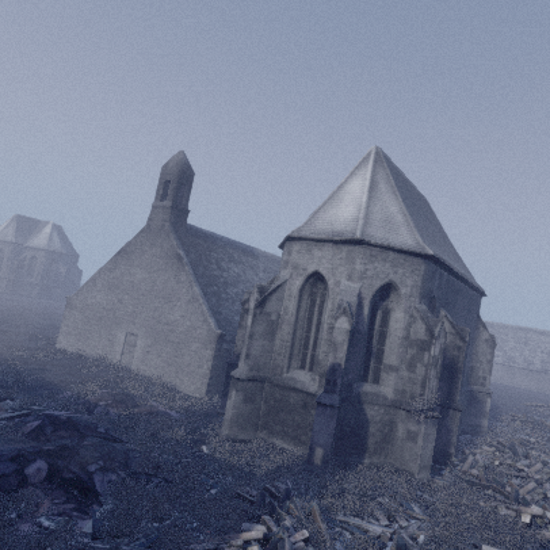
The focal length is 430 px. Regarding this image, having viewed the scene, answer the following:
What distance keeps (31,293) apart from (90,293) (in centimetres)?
4820

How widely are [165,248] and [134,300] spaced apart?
12.0ft

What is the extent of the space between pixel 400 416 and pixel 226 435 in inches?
232

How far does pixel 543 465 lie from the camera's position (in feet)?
52.9

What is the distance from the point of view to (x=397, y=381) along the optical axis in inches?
572

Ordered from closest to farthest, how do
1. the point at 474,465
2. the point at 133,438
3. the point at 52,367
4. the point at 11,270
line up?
1. the point at 133,438
2. the point at 474,465
3. the point at 52,367
4. the point at 11,270

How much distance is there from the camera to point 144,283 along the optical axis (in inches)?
1030

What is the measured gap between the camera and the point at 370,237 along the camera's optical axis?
47.8ft

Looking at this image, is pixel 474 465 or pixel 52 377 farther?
pixel 52 377

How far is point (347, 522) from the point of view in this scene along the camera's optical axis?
10.2 m

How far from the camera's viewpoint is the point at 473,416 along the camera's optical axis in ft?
71.8

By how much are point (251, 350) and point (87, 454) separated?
5974 mm

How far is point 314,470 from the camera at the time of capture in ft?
42.0

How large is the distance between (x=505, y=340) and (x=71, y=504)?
222 feet

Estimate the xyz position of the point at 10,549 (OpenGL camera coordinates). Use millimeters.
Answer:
(-4138, -4358, -7420)

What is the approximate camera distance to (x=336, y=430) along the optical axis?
46.0ft

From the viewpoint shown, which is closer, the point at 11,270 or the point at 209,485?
the point at 209,485

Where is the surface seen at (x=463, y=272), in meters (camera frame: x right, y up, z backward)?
(9.32, 0.10, -20.29)

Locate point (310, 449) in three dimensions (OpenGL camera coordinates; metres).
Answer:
(1.14, -5.23, -12.96)

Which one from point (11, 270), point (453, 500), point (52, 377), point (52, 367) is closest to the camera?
point (453, 500)

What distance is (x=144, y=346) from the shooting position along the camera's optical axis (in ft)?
82.2

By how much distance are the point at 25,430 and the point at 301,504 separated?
7960 mm

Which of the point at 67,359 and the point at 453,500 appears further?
the point at 67,359
